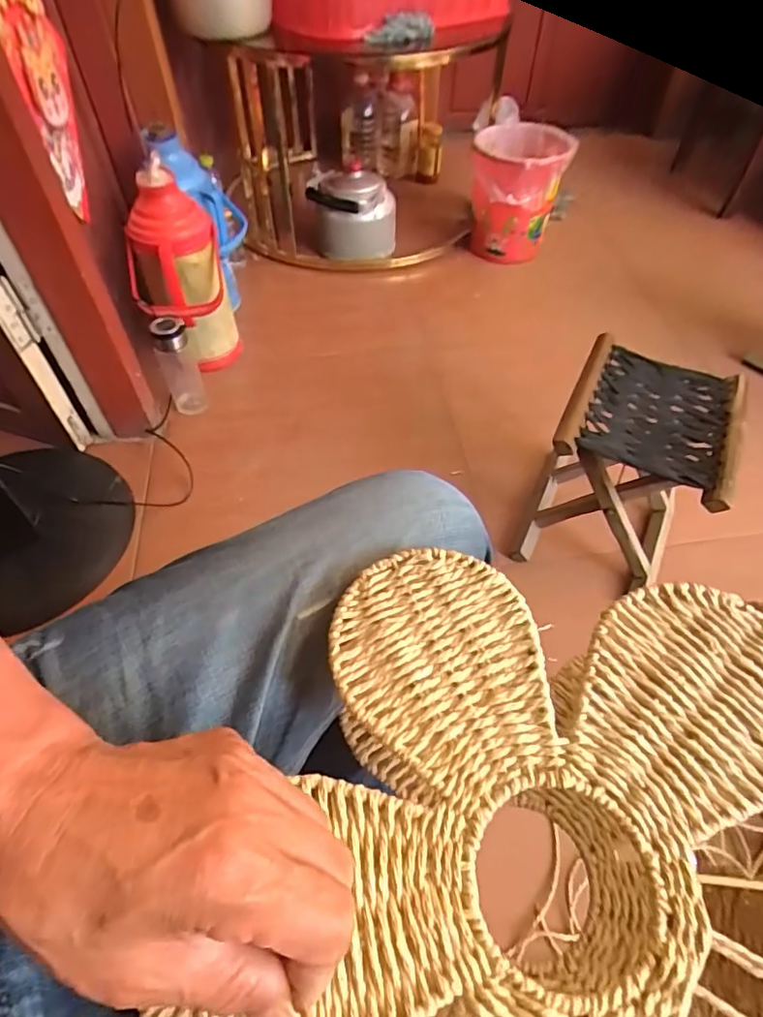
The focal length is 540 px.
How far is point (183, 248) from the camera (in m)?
0.990
